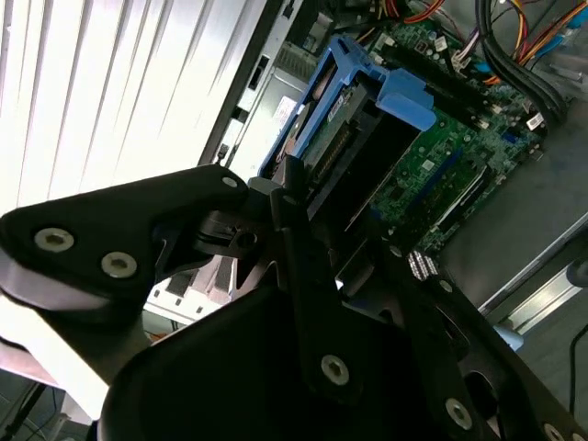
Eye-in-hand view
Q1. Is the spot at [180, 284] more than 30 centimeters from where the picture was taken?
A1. Yes

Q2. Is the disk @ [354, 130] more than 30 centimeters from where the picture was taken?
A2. No

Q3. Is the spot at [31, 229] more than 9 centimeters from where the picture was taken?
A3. No

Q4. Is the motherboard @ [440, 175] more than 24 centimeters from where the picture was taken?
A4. Yes

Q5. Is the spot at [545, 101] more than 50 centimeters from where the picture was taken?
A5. No

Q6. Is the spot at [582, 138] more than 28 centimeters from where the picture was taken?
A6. Yes

